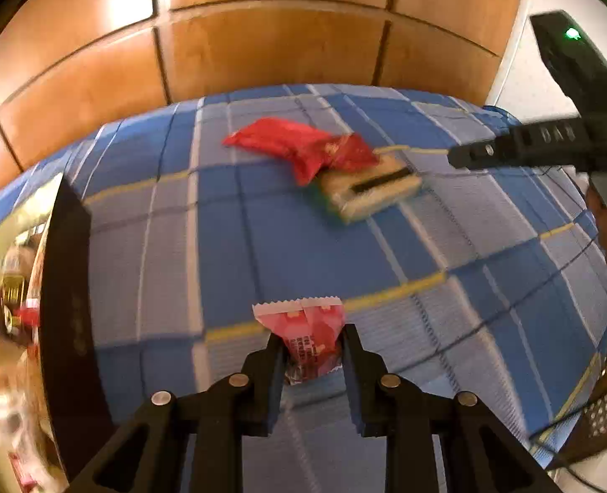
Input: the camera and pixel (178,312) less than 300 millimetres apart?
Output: Yes
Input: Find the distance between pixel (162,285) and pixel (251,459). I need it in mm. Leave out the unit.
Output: 117
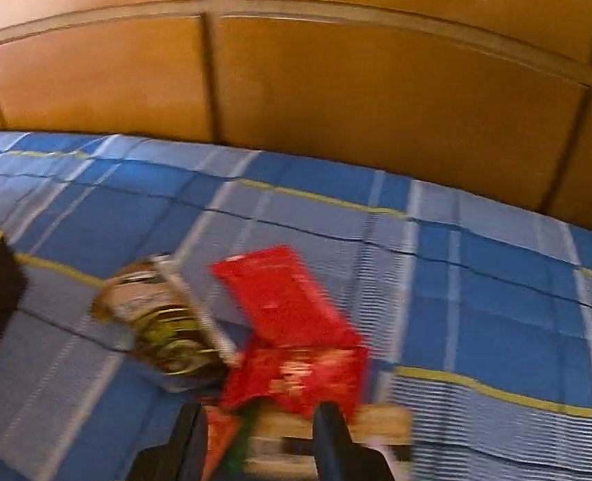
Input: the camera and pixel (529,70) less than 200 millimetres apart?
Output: No
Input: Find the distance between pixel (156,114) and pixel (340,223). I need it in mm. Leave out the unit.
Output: 277
